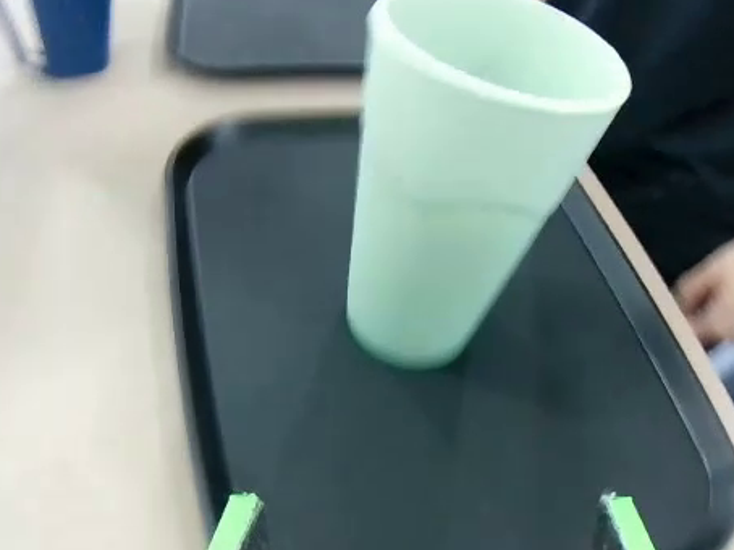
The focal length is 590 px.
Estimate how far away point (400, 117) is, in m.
0.178
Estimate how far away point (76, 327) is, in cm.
26.4
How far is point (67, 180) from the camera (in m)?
0.316
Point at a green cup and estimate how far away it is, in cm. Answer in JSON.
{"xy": [495, 93], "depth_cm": 15.9}
